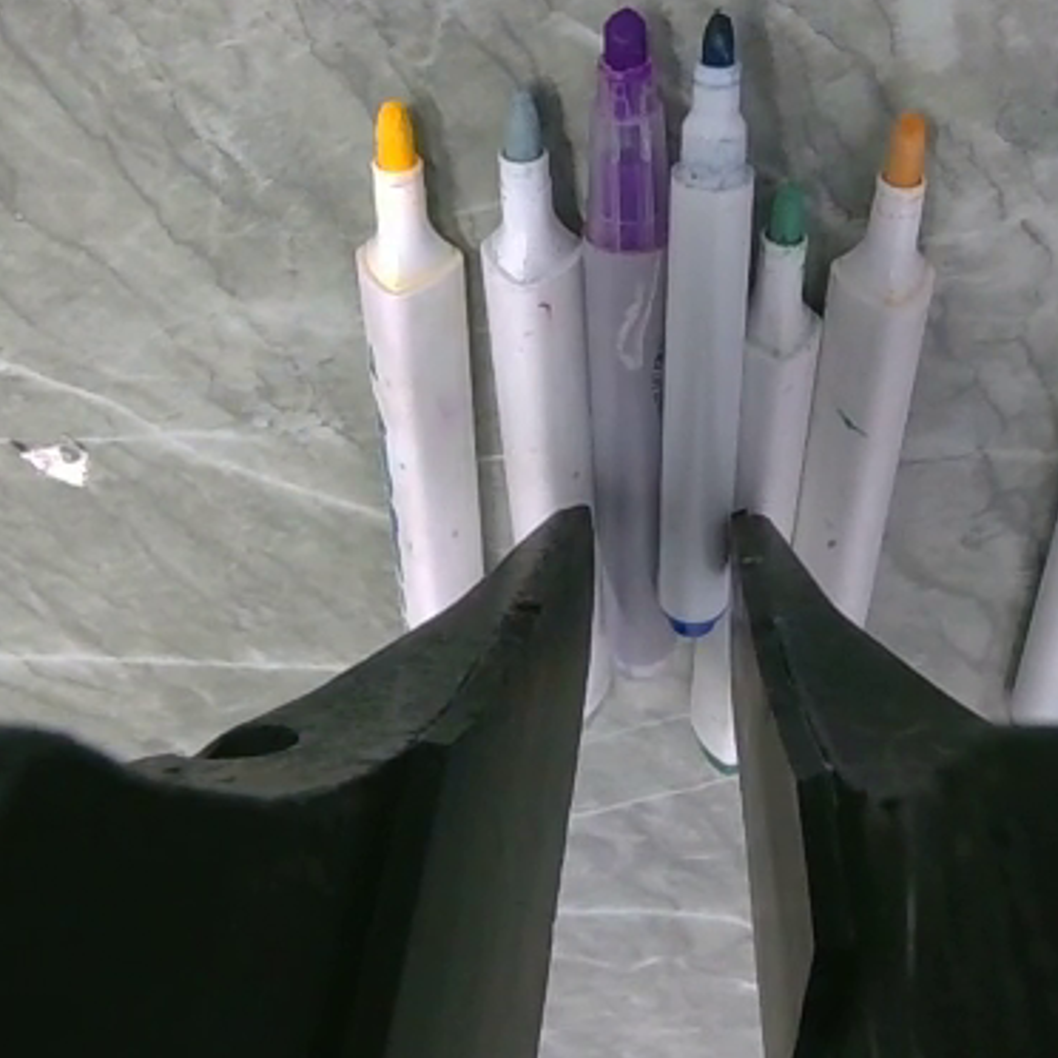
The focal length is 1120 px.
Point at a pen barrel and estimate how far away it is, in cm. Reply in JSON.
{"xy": [419, 334], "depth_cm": 13.3}
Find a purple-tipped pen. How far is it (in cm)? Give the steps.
Location: (627, 203)
Edges: (627, 9), (627, 248)
Apparent size = 248 - 9 = 239 px
True size ~ 2.6 cm
Depth = focal length * true size / apparent size = 1120 * 2.6 / 239 = 12.2 cm
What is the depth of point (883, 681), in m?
0.09
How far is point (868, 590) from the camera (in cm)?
16.8
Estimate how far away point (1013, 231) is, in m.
0.14
